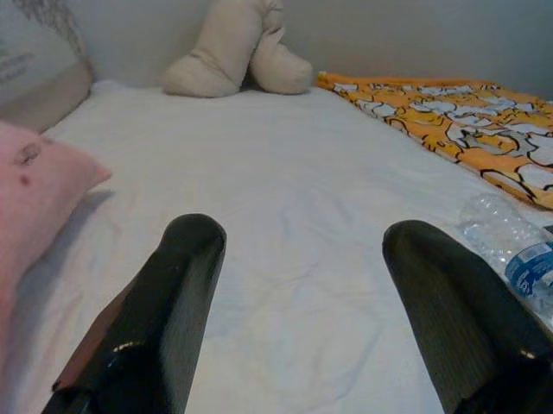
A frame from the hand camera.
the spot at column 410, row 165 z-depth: 0.655 metres.
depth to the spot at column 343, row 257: 0.398 metres.
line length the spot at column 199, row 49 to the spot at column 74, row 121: 0.433 metres.
